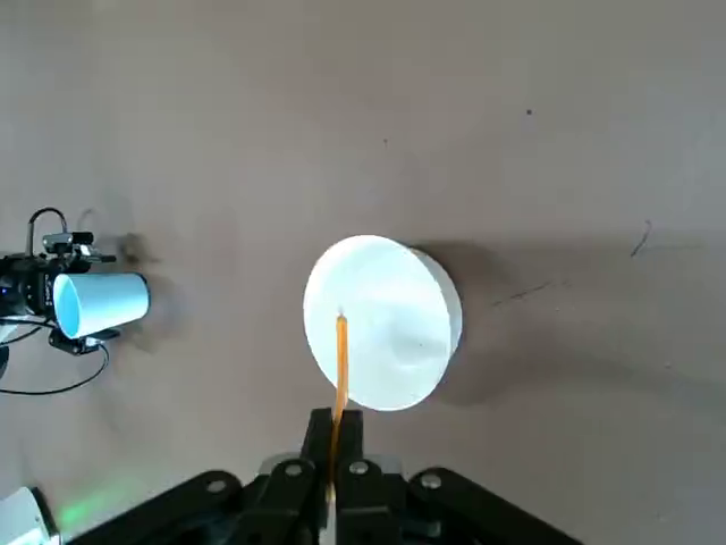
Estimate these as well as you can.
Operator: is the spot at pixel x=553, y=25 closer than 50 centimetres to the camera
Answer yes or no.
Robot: Yes.
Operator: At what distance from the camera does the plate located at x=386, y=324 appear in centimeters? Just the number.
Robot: 33.3
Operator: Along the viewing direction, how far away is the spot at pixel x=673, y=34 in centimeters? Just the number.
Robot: 21.9
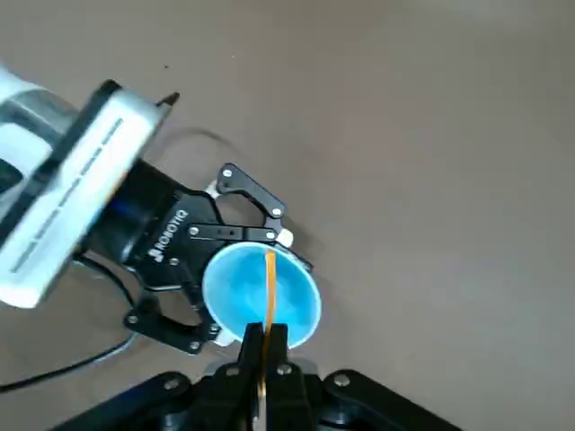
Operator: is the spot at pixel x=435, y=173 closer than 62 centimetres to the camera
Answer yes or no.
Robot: Yes.
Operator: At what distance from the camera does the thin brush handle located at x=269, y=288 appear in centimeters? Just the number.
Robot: 15.8
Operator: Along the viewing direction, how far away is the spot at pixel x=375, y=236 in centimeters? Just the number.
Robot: 32.8
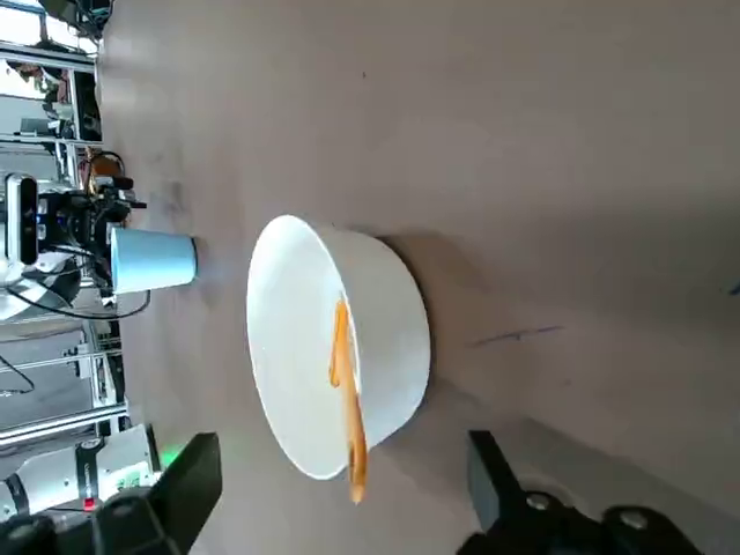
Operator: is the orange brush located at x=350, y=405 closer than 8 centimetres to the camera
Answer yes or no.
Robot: No.
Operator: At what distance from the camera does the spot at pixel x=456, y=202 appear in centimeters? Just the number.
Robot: 17.5
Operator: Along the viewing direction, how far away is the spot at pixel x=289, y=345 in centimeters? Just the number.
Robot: 25.1
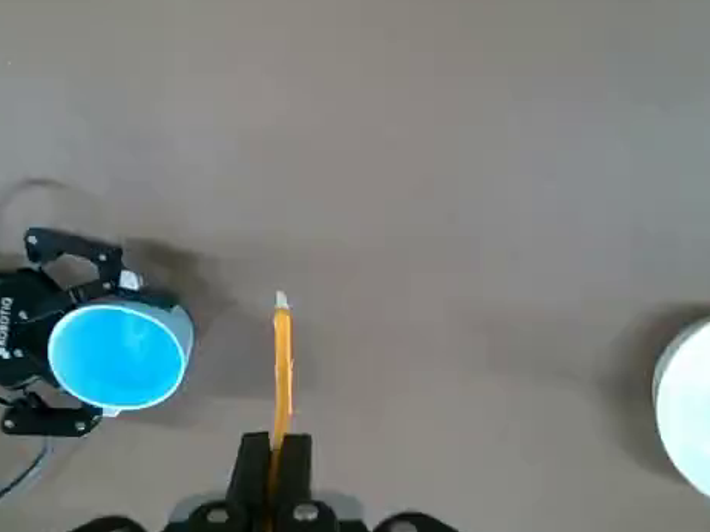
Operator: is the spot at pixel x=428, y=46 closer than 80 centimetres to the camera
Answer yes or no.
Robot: Yes.
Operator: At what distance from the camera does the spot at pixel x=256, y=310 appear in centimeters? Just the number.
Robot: 44.2
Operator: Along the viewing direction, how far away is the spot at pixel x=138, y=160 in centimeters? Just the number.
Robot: 44.5
